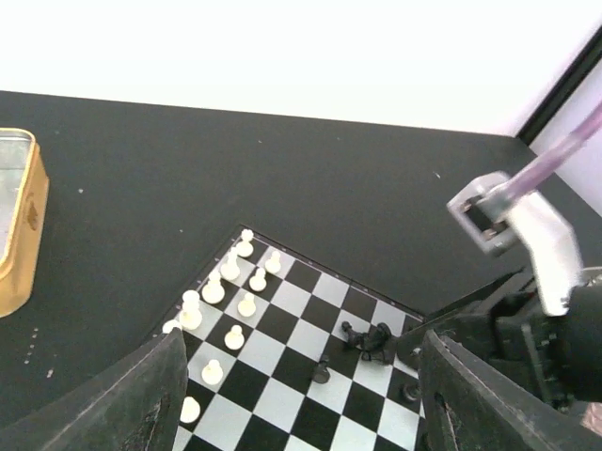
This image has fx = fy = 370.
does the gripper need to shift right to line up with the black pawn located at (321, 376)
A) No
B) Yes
B)
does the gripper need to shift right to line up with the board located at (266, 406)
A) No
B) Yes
A)
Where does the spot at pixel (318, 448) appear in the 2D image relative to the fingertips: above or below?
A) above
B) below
B)
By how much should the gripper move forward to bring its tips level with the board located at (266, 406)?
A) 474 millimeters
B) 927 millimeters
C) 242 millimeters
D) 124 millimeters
D)
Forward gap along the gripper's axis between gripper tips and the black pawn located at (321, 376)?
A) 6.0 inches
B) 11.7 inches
A)
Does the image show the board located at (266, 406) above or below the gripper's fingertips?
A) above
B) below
B)
